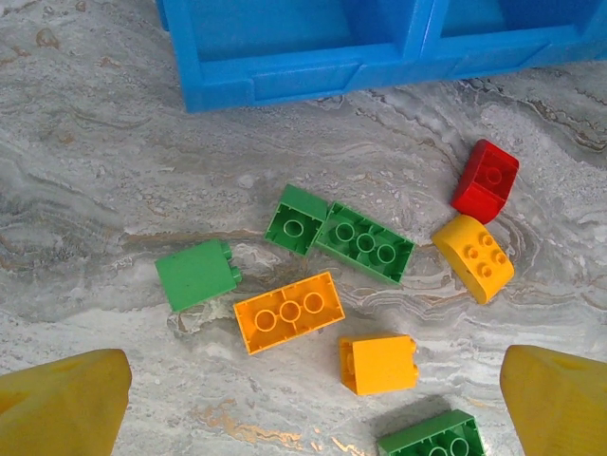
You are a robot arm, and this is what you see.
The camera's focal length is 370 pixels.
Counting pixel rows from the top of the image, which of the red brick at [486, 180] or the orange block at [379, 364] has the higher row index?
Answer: the orange block
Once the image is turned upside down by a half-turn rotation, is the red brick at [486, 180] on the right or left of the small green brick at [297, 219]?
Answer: left
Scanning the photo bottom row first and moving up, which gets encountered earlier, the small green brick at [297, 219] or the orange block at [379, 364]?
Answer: the orange block
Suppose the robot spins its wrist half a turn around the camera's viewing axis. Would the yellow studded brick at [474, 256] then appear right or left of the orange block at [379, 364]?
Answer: left
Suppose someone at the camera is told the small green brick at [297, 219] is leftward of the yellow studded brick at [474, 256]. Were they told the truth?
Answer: yes
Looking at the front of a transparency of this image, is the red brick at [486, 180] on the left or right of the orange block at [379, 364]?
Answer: right
